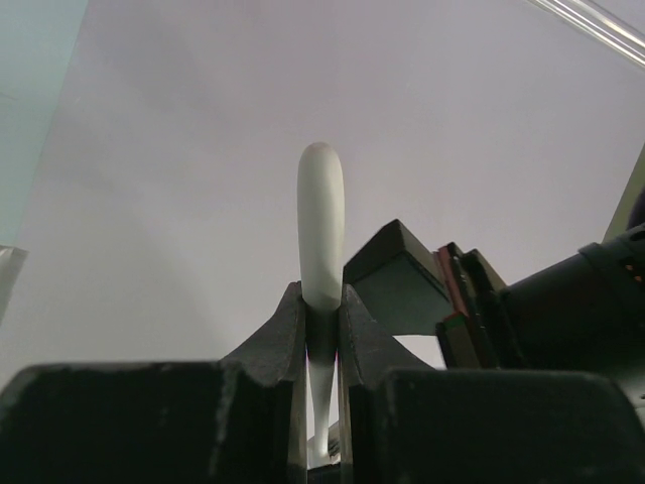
(1) I'd like the distance from the camera to pixel (x=269, y=358). Answer in a sentence.
Solution: Looking through the camera, pixel (x=269, y=358) is about 7.8 cm away.
(2) Pixel (x=335, y=196) or pixel (x=140, y=280), farther from camera? Answer in a sentence.
Solution: Between pixel (x=335, y=196) and pixel (x=140, y=280), the one lying at greater depth is pixel (x=140, y=280).
(3) From the camera's point of view, is pixel (x=122, y=330) more than 38 cm away? Reply YES or NO.
Solution: YES.
